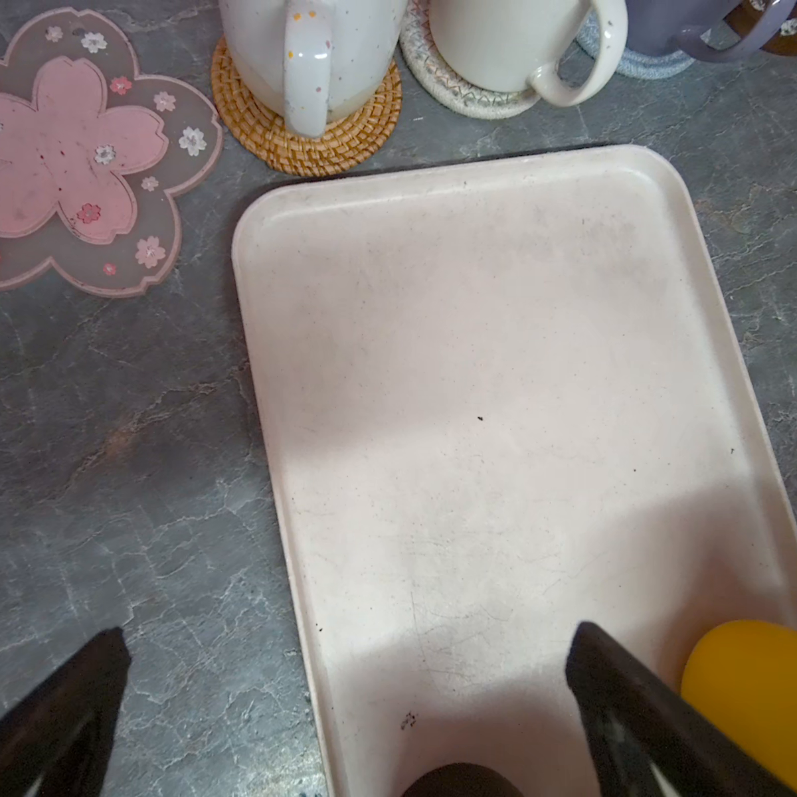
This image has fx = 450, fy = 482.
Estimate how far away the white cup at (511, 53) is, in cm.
23.4
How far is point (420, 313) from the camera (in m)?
0.244
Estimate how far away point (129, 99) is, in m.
0.241
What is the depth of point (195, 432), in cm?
22.2
